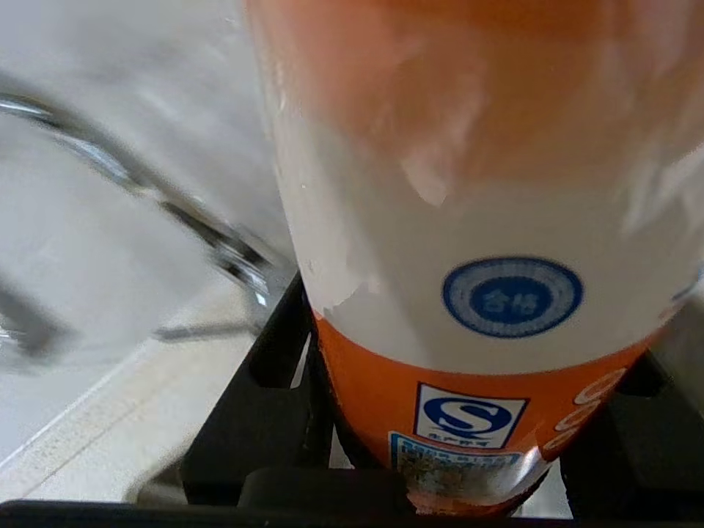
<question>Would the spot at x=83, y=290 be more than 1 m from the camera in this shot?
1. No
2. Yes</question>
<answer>1</answer>
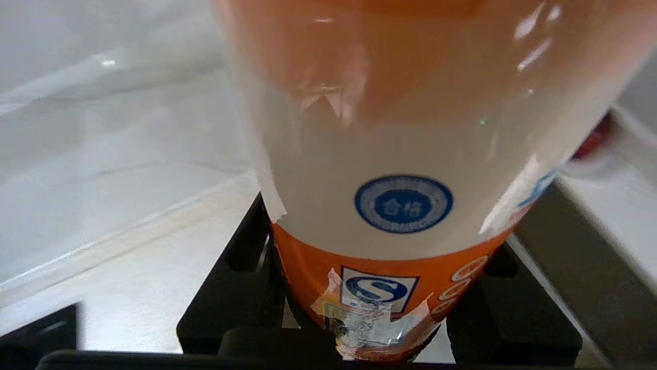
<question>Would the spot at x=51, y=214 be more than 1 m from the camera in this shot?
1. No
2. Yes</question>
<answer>1</answer>
